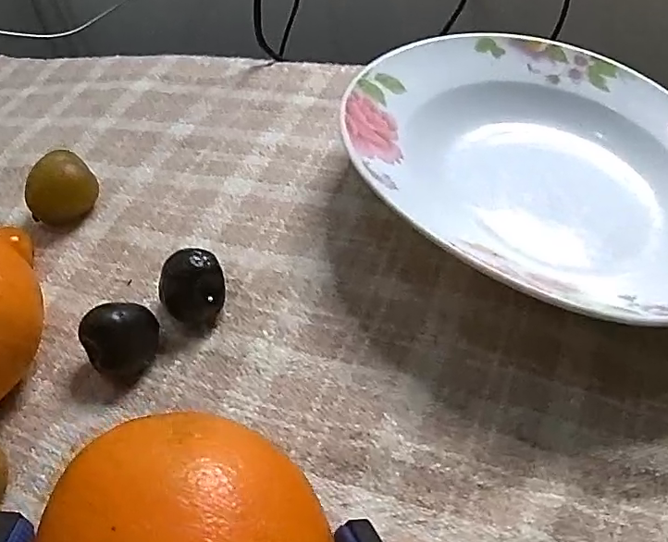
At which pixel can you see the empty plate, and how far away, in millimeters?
[368, 104], 228 millimeters

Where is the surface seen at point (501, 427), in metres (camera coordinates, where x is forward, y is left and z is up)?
(0.161, -0.051, -0.043)

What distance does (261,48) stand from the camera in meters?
0.48

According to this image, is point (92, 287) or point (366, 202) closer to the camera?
point (92, 287)

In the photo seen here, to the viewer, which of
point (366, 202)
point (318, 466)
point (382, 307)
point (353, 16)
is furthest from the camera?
point (353, 16)

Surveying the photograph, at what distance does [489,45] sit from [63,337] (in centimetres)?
23.8

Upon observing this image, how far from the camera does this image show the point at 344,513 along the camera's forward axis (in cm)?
14.4

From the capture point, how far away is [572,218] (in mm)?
214

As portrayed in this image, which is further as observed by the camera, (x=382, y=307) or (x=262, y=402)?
(x=382, y=307)

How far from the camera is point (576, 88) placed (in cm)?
25.5

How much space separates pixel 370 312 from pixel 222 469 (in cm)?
11.0

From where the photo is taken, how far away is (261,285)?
0.660ft

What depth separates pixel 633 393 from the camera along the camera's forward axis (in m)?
0.17

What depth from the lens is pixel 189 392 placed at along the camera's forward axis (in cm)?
17.1

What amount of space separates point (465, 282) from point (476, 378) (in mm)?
40

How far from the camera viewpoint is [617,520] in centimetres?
13.9

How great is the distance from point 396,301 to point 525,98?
136 mm

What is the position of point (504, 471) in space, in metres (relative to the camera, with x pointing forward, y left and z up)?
(0.151, -0.051, -0.053)
